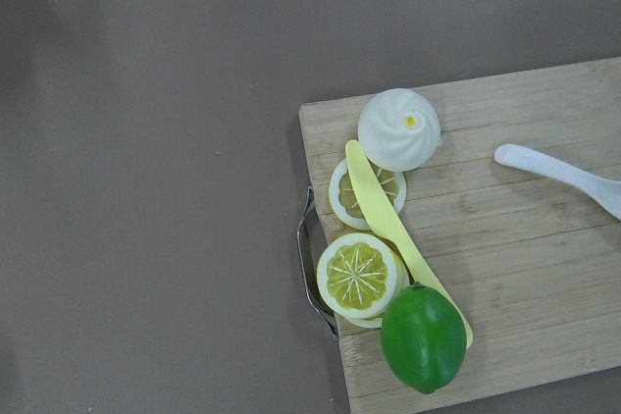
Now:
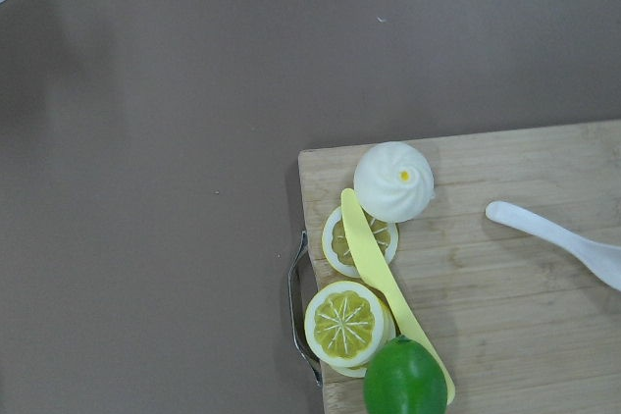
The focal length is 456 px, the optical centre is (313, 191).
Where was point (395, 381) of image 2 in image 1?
[413, 327]
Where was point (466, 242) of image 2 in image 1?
[476, 188]
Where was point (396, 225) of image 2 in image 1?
[404, 174]
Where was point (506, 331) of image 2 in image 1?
[521, 274]
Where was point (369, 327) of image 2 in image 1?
[382, 277]
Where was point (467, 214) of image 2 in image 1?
[475, 159]
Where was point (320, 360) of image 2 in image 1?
[335, 313]
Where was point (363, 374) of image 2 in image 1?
[379, 324]
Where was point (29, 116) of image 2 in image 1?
[21, 86]
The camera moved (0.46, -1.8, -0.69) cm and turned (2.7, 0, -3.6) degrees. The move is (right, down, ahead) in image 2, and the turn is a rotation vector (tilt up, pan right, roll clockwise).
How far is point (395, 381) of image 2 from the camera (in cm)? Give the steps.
In image 1: (413, 327)
Lens distortion: small
Corrected for the turn = (413, 327) rotated by (-2.7, 0, 3.6) degrees = (405, 357)
Shift in y = 357 - 381 = -24 px
Pixels from centre = 357 - 191 = 166 px
Depth = (focal length × move down - pixels from centre × move ahead) / shift = (456 × (-1.8) - 166 × (-0.69)) / (-24) = (-820.8 - (-114.54)) / (-24) = -706.26 / (-24) = 29.4 cm
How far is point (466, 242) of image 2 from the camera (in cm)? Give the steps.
In image 1: (476, 188)
Lens distortion: small
Corrected for the turn = (476, 188) rotated by (-2.7, 0, 3.6) degrees = (475, 220)
Shift in y = 220 - 242 = -22 px
Pixels from centre = 220 - 191 = 29 px
Depth = (focal length × move down - pixels from centre × move ahead) / shift = (456 × (-1.8) - 29 × (-0.69)) / (-22) = (-820.8 - (-20.01)) / (-22) = -800.79 / (-22) = 36.4 cm
